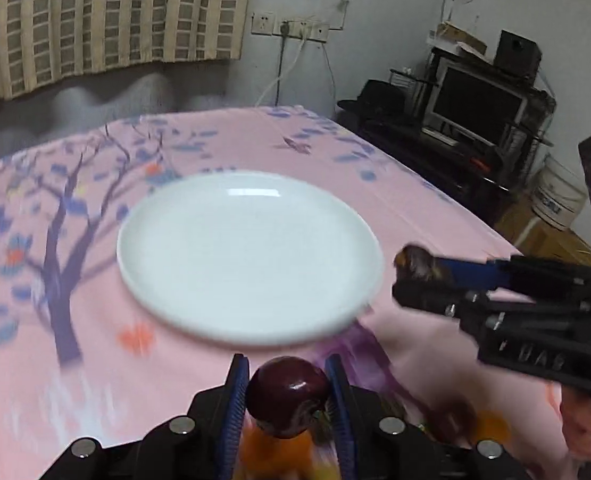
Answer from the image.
the glossy dark-red round fruit located at [288, 395] observed depth (meters):
0.098
distance camera to the monitor located at [476, 99] (meters):
1.234
estimated depth of the white plate located at [248, 259] (meters):
0.324
the surface at [414, 441] or the surface at [422, 348] in front:
surface at [414, 441]
nearest pick (the surface at [218, 56], the surface at [227, 95]):
surface at [218, 56]
measured depth of the surface at [493, 404] (meters):
0.225
distance camera to the surface at [132, 28] (meters):
0.737
